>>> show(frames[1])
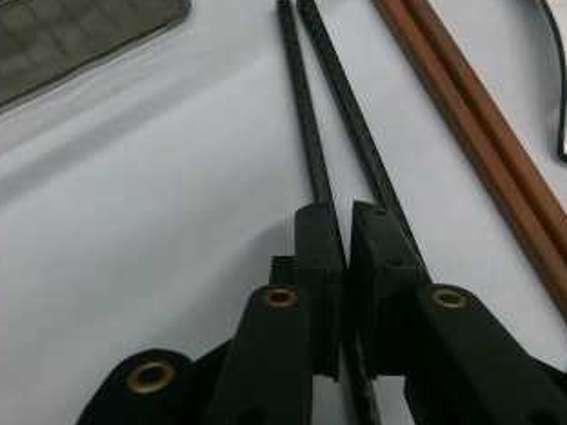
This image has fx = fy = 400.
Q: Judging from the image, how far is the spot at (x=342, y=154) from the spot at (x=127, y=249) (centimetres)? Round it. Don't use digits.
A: seven centimetres
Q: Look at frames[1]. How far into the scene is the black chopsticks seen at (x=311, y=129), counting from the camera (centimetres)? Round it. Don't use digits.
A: thirteen centimetres
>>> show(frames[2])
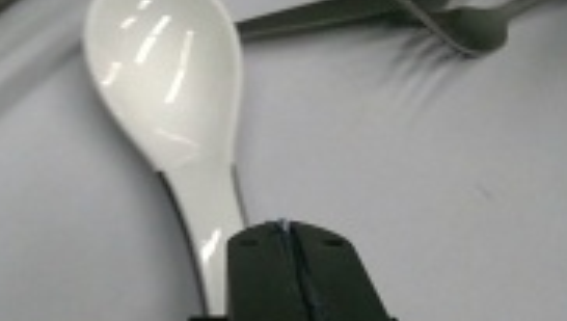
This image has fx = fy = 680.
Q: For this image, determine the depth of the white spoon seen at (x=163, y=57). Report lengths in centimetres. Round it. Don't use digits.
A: nineteen centimetres
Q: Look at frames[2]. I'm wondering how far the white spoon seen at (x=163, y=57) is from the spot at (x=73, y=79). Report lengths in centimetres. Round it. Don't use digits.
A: three centimetres
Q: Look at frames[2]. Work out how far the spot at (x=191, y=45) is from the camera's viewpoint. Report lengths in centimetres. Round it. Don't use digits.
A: nineteen centimetres
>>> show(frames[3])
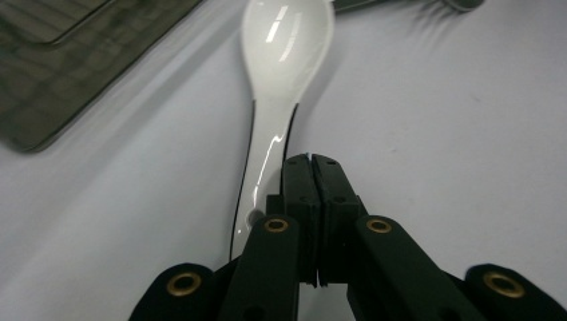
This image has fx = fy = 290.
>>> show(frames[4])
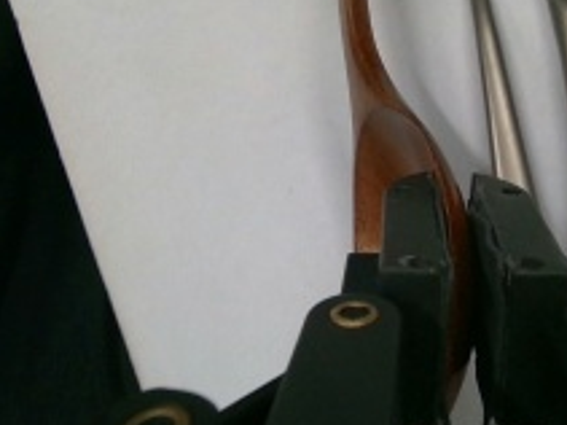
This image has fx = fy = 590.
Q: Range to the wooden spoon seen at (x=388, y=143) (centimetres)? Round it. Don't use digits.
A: eleven centimetres
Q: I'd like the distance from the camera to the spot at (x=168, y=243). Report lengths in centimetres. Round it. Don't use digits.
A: sixteen centimetres
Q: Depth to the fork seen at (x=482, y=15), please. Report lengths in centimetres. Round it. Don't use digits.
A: fifteen centimetres
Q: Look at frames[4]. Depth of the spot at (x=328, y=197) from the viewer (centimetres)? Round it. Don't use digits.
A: fifteen centimetres
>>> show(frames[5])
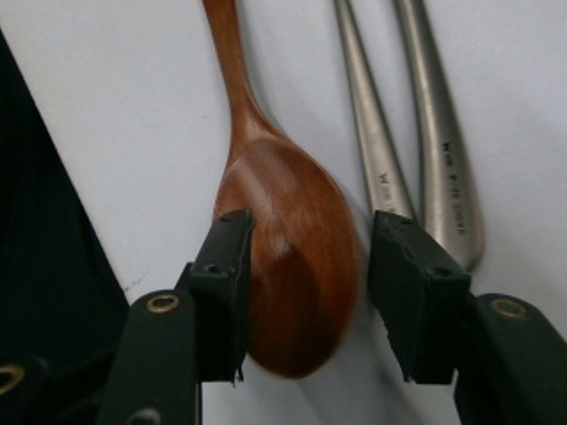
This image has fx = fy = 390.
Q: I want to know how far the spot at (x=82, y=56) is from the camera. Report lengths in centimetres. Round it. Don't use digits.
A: fifteen centimetres
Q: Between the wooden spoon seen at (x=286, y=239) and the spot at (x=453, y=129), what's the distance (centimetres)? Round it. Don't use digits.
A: seven centimetres
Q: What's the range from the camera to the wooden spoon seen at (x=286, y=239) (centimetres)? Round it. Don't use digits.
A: nine centimetres
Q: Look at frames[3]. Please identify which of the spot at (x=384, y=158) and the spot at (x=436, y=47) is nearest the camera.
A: the spot at (x=384, y=158)
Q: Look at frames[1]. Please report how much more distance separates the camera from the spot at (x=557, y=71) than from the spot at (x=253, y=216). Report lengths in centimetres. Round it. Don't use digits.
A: two centimetres
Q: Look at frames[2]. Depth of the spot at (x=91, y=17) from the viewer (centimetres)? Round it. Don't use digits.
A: nineteen centimetres
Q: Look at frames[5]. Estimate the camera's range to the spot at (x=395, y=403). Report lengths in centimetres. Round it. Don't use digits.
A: ten centimetres
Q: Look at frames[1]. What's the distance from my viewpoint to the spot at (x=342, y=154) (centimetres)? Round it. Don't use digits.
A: thirteen centimetres
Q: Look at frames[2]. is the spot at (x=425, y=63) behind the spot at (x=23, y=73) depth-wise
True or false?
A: true
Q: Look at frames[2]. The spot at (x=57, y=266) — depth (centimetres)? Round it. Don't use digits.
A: fifteen centimetres
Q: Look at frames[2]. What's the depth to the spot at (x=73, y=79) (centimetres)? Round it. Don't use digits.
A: twenty centimetres
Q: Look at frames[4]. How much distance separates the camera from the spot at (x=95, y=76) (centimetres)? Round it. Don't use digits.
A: nineteen centimetres
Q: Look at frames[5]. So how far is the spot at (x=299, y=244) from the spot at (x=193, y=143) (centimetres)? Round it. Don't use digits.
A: six centimetres
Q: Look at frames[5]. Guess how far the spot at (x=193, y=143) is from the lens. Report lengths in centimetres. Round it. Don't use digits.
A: thirteen centimetres
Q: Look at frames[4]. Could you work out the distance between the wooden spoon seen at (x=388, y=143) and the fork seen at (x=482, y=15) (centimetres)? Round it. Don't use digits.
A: six centimetres
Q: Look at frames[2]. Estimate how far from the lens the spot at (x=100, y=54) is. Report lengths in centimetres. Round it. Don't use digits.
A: eighteen centimetres
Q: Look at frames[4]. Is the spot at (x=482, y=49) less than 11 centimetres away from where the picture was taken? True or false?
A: false
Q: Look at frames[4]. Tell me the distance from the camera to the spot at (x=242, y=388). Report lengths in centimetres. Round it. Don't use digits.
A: fourteen centimetres
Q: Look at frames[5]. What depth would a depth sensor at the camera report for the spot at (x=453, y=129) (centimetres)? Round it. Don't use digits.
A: twelve centimetres
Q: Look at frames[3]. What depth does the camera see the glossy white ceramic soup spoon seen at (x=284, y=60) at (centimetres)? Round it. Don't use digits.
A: thirteen centimetres
